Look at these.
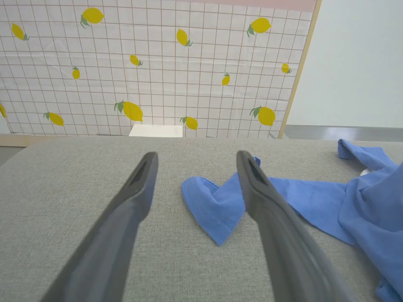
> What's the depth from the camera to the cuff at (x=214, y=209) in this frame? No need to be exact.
0.23 m.
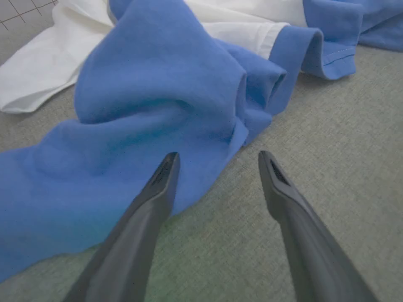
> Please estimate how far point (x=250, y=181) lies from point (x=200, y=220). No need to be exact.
0.04 m.
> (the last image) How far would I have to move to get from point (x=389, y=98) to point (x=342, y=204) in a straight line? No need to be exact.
0.12 m.
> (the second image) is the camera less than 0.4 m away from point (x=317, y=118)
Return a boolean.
True
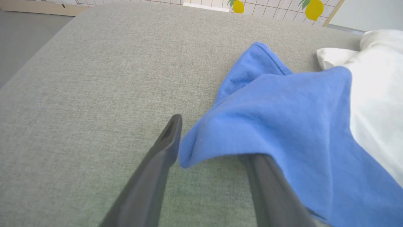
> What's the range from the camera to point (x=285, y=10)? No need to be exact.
0.71 m.
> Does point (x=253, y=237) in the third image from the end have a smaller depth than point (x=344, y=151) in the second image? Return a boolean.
False
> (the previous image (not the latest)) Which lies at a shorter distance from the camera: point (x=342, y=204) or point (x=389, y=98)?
Point (x=342, y=204).
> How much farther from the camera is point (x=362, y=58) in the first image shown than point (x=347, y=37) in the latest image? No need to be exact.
0.78 m.
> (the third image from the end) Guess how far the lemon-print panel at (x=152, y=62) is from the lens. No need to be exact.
0.79 m.
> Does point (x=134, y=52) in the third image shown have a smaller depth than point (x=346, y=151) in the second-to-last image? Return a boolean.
False
